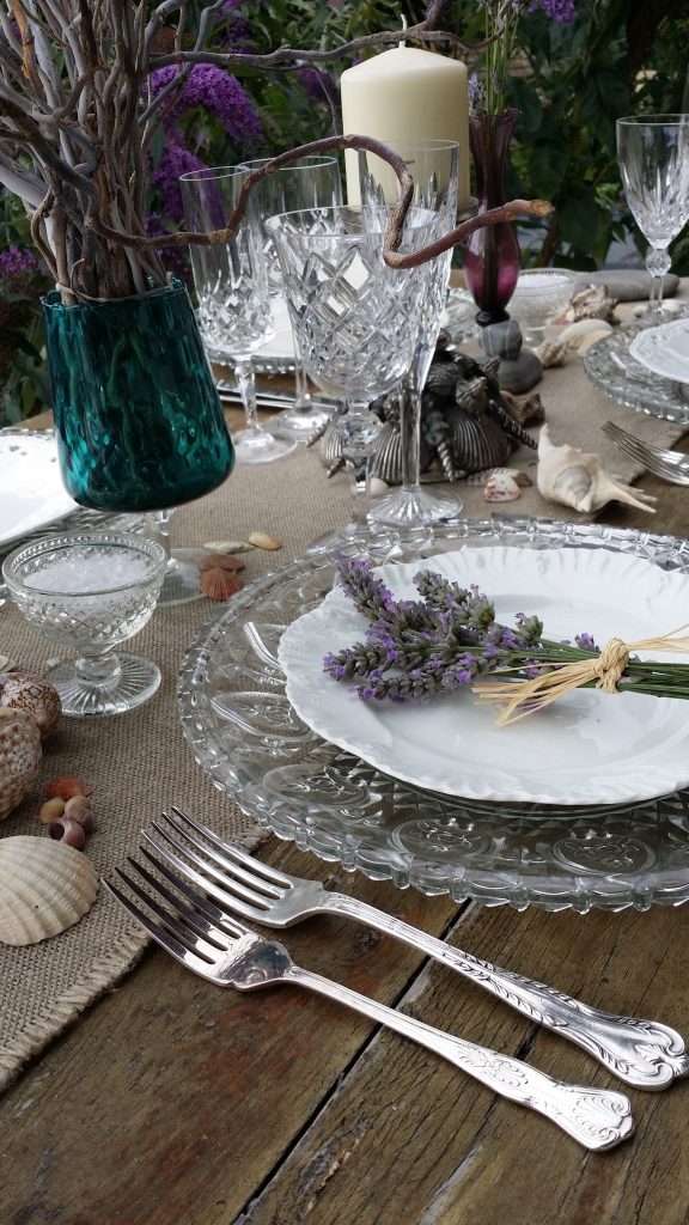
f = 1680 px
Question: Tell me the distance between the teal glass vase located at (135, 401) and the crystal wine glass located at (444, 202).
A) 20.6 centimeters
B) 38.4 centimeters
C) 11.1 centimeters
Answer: A)

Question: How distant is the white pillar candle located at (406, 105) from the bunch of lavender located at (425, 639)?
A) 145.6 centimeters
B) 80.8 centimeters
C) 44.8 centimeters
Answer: C)

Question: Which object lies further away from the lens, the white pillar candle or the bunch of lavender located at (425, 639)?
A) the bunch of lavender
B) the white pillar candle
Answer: B)

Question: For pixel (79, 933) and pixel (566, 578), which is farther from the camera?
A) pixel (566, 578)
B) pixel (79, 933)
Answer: A)

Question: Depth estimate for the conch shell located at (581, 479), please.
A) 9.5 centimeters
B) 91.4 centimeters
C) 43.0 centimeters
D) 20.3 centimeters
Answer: B)

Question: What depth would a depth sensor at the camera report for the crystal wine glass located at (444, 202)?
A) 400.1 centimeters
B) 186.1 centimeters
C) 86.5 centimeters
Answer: C)

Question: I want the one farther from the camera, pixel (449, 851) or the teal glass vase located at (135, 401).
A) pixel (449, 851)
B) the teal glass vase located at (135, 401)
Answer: B)

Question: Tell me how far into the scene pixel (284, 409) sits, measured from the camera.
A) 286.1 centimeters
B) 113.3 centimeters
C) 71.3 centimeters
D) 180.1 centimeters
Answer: B)

